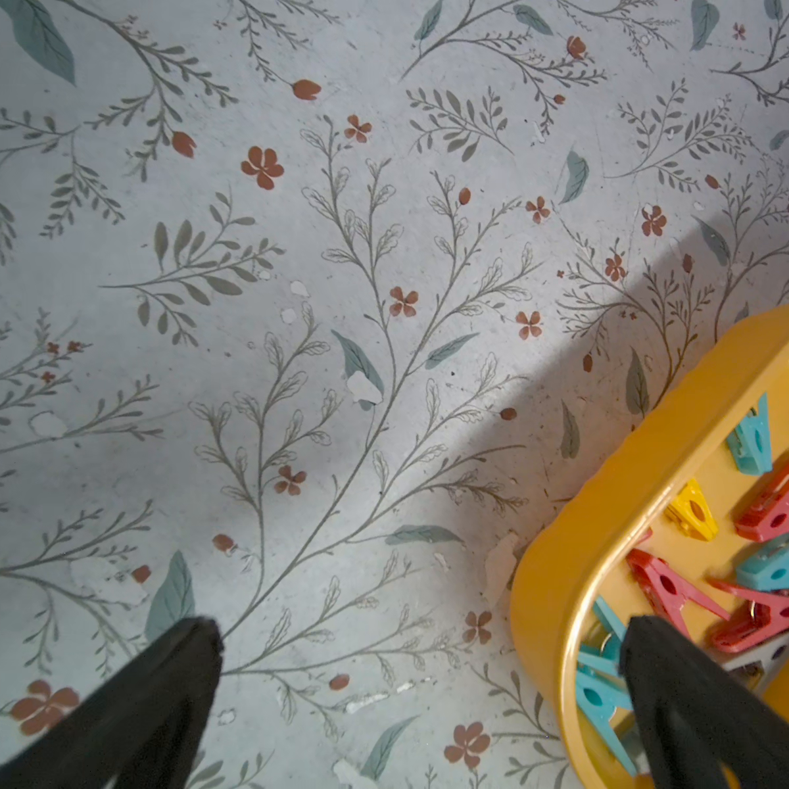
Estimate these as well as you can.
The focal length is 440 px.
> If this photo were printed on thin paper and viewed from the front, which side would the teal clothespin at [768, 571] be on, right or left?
right
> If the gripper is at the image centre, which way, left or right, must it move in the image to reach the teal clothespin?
right
